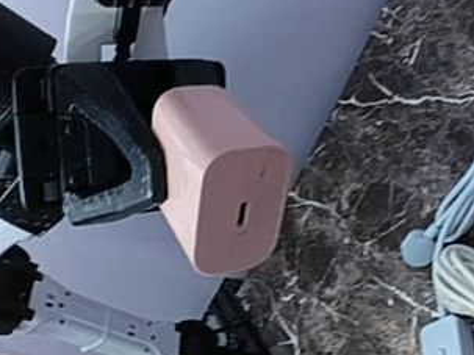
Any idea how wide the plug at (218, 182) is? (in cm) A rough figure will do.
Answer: 4
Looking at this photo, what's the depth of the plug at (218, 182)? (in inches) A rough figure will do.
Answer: 5
